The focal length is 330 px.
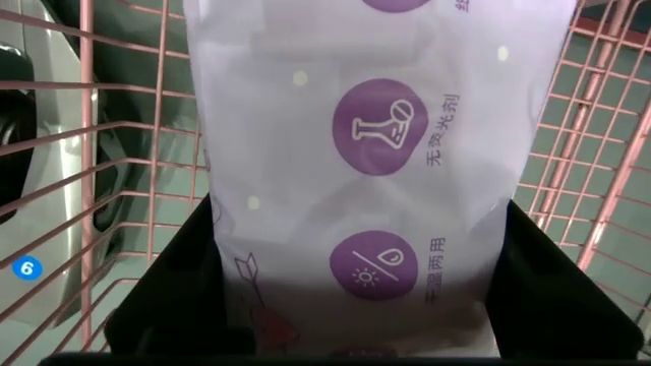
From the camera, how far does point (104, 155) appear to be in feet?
1.90

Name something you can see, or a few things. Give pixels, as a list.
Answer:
- pink wire cart (92, 153)
- pale pink tissue pack (376, 174)

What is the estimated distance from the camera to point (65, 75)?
51.4 cm

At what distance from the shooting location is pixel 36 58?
503 mm

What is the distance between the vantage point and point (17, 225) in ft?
1.84

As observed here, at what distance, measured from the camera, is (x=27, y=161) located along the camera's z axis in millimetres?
562

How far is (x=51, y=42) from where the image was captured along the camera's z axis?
1.640 feet

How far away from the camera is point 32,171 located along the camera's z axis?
1.773ft

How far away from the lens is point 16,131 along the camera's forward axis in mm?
556
